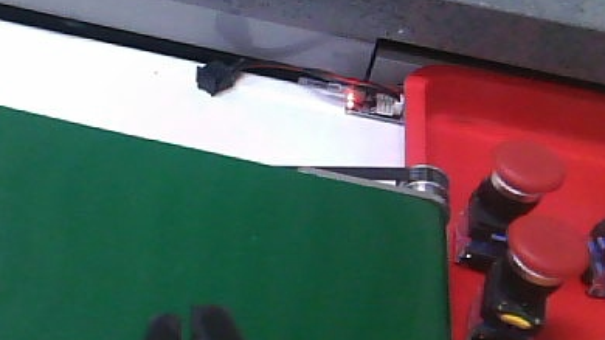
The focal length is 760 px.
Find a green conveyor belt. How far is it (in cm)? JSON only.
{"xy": [22, 241], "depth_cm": 35.0}
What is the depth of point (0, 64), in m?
0.555
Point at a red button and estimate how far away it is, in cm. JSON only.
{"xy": [525, 165], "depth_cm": 40.7}
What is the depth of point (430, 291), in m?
0.351
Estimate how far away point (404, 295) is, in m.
0.347
